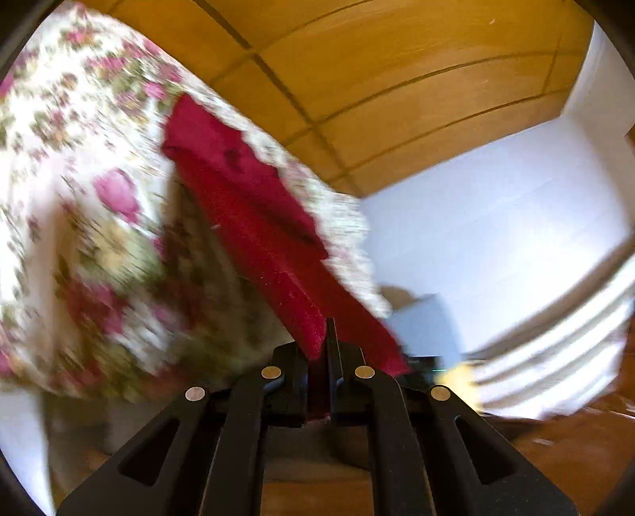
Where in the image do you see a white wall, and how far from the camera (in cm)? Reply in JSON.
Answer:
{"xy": [496, 237], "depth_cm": 113.7}

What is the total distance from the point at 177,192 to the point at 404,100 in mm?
883

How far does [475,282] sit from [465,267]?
0.107 metres

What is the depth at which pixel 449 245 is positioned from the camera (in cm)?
125.3

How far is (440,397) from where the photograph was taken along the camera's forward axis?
6.3cm

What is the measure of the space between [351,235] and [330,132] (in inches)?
21.93

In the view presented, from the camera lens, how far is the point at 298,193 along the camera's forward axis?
2.412 feet

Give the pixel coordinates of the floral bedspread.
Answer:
(79, 190)

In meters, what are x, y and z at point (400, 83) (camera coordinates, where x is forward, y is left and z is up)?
(0.651, -0.291, 0.638)

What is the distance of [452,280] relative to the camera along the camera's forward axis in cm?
123.1

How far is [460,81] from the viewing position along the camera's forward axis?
653 mm

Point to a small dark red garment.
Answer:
(254, 222)

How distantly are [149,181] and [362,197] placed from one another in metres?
1.345

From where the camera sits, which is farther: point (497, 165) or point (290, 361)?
point (497, 165)

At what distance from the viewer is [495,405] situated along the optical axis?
1.021 meters

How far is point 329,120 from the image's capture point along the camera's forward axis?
767mm

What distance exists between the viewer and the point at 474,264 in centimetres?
118.3

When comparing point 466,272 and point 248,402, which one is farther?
point 466,272

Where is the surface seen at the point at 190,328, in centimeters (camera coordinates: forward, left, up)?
(20.5, 12.0, -6.0)

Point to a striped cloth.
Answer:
(556, 357)

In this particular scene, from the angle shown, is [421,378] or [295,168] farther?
[295,168]
